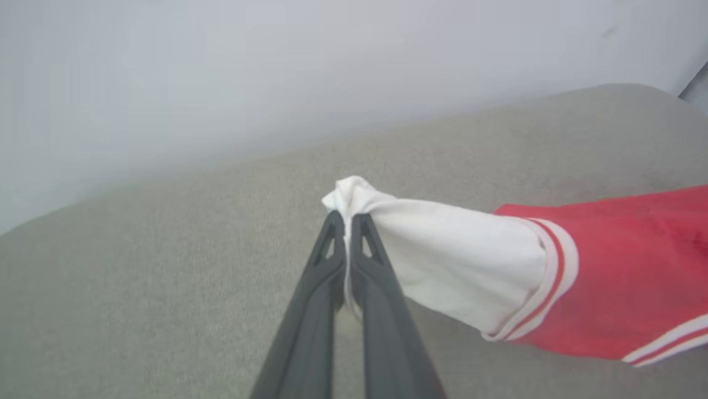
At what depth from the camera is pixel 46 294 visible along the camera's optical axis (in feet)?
0.95

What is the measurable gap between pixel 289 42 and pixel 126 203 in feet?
1.04

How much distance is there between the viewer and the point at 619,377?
0.728ft

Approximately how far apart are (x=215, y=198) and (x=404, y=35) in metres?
0.39

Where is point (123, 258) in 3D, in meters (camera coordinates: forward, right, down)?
(0.310, -0.240, 0.062)

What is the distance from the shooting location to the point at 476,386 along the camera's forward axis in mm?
223

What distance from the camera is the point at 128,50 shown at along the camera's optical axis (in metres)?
0.40

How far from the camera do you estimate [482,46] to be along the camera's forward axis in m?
0.55

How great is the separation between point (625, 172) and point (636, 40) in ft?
1.76

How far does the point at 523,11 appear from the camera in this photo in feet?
1.70

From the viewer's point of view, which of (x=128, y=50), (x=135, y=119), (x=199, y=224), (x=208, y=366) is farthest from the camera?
(x=135, y=119)

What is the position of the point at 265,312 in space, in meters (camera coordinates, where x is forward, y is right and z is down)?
(0.264, -0.078, 0.100)

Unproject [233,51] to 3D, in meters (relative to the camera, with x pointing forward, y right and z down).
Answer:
(0.441, -0.179, -0.220)

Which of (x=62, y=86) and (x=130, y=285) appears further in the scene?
(x=62, y=86)

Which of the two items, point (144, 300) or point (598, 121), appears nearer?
point (144, 300)

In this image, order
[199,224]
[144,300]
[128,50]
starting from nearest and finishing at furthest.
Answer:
[144,300] → [199,224] → [128,50]

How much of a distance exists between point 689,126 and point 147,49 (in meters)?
0.81

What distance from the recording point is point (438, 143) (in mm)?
405

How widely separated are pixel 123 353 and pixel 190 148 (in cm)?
37.9

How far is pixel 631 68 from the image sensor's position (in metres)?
0.70

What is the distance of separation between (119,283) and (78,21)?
0.34 meters

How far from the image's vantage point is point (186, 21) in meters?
0.40
